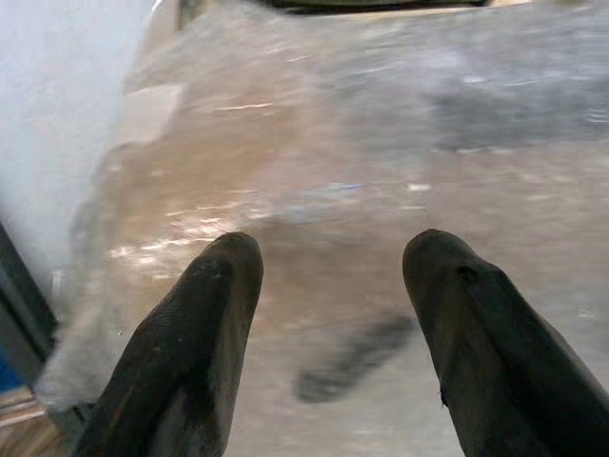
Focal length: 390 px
| range to the point at 326,293 (inches) | 5.4 |
| depth to the point at 346,228 (inches) | 4.9 |
| the point at 462,288 depth estimate (inches) | 2.8 |
